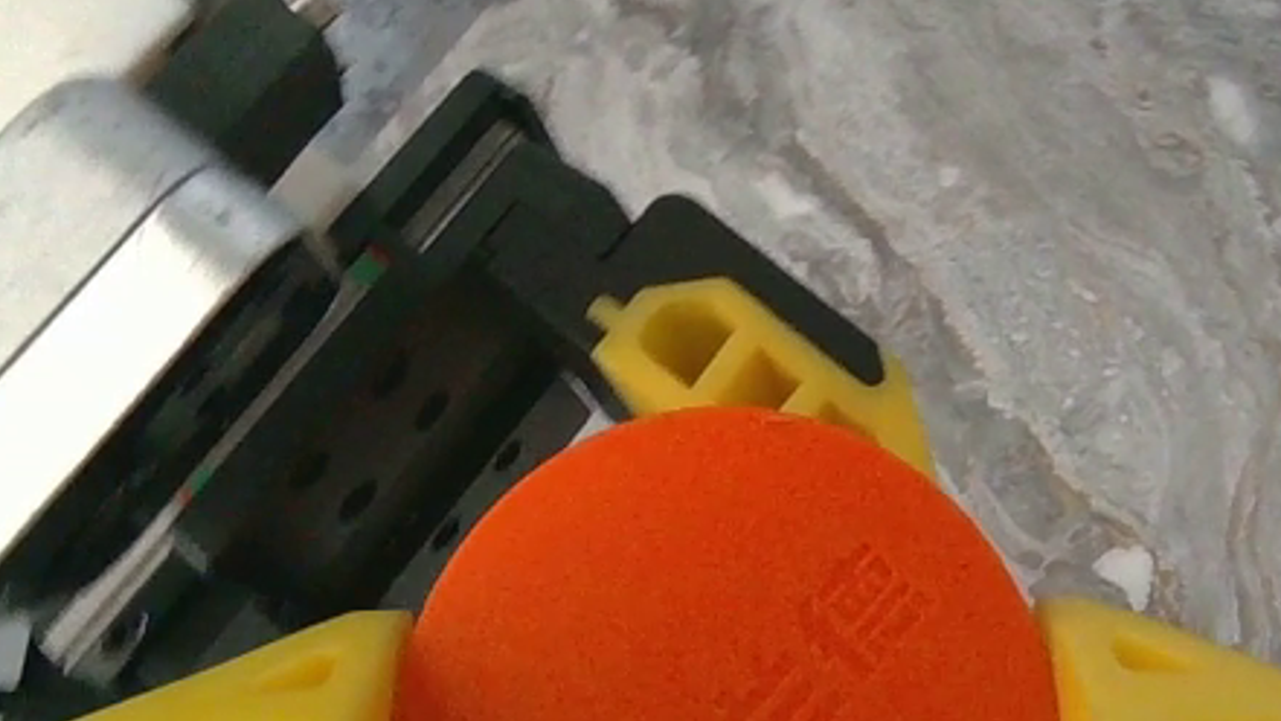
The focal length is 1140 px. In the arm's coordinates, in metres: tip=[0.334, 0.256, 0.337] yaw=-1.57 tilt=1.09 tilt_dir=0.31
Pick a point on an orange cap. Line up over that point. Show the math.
Orange cap: at (724, 675)
Going straight down, the gripper lands at: (719, 669)
Error right in the image ~ 0.007 m
Error up in the image ~ -0.003 m
Image right, in the arm's axes = (cos(yaw), sin(yaw)) = (cos(-1.57), sin(-1.57)) = (0.001, -1.000)
Image up, in the arm's axes = (-sin(yaw), cos(yaw)) = (1.000, 0.001)
Move = error right * image right + error up * image up = 0.007 * (0.001, -1.000) + (-0.003) * (1.000, 0.001) = (-0.003, -0.007) m
Target = tip + move = (0.334, 0.256) + (-0.003, -0.007) = (0.331, 0.249) m
Length of the move = sqrt((-0.003)**2 + (-0.007)**2) = 0.008 m
Lined up before moving (within 0.02 m)? 0.008 < 0.02, so yes
